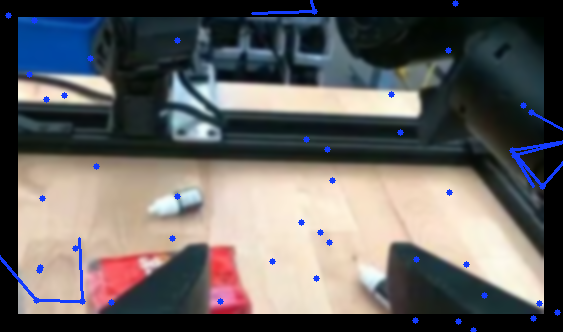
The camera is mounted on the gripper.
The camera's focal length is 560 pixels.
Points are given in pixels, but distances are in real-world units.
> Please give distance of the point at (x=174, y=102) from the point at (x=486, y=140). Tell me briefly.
~393 millimetres
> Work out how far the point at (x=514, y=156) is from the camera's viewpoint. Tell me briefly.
About 209 millimetres from the camera.
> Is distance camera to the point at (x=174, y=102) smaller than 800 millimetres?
Yes.
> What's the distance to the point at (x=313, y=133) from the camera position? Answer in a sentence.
The point at (x=313, y=133) sits about 612 millimetres away.
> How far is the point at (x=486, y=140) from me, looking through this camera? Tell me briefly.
Roughly 220 millimetres.
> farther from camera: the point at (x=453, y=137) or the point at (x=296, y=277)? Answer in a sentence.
The more distant is the point at (x=296, y=277).
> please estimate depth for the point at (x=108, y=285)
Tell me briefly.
Somewhere near 247 millimetres.
